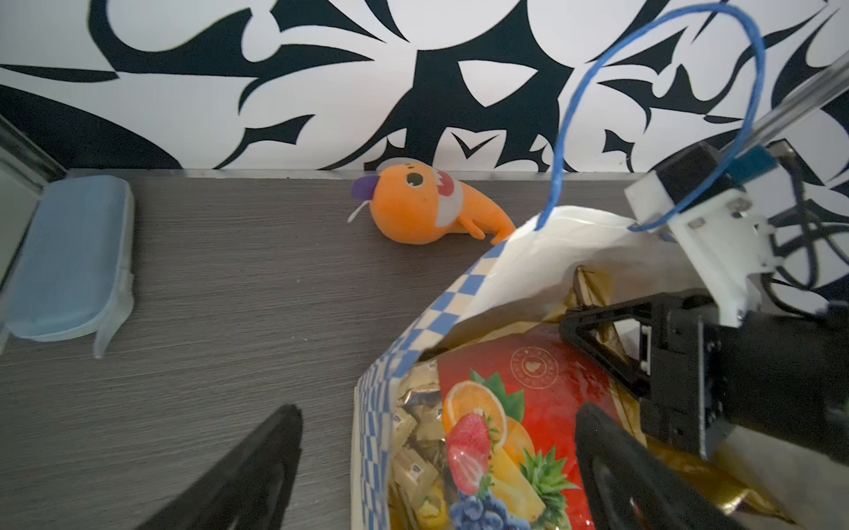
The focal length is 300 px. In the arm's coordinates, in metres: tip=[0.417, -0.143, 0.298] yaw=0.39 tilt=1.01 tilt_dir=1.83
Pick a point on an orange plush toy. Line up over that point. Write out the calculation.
Orange plush toy: at (422, 205)
Going straight down, the gripper lands at: (380, 436)
Gap right in the picture ≈ 0.024 m
Gap up in the picture ≈ 0.228 m
Picture right, in the arm's axes = (cos(yaw), sin(yaw)) = (cos(0.39), sin(0.39)) = (0.925, 0.380)
Picture up, in the arm's axes = (-sin(yaw), cos(yaw)) = (-0.380, 0.925)
Move = gap right × picture right + gap up × picture up = 0.024 × (0.925, 0.380) + 0.228 × (-0.380, 0.925) = (-0.064, 0.220) m
New position = tip + move = (0.417, -0.143) + (-0.064, 0.220) = (0.353, 0.077) m
Distance to move = √((-0.064)² + 0.220²) = 0.229 m
Lined up before moving (within 0.02 m)? 0.229 ≥ 0.02, so no
